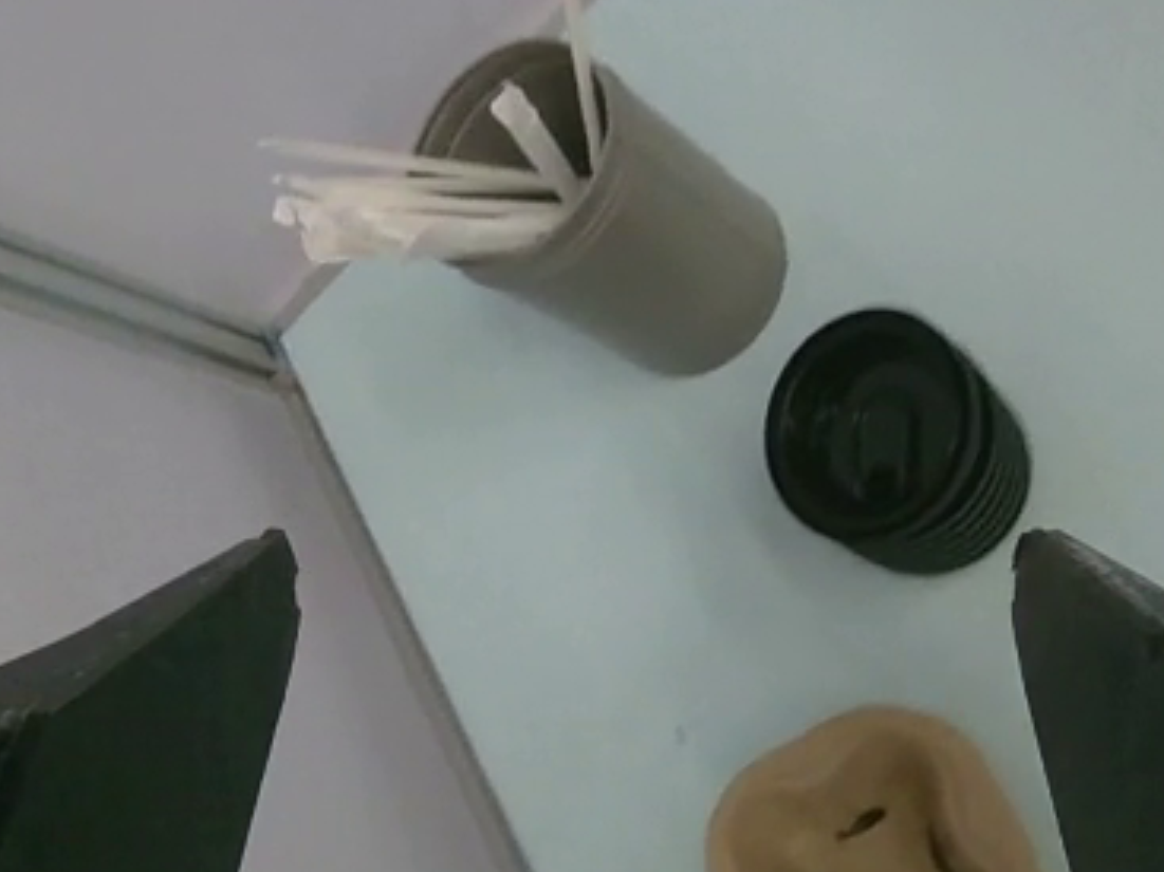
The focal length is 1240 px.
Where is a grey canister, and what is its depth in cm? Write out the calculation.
Position in the image: (664, 261)
Edges: (429, 118), (778, 293)
Span in the image = √((778 - 429)² + (293 - 118)²) = 390 px
Real span ≈ 17.9 cm
Distance from the camera = focal length · real span / span in the image = 1240 · 17.9 / 390 = 56.9 cm
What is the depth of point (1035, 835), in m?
0.476
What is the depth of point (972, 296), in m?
0.545
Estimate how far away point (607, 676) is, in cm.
59.5
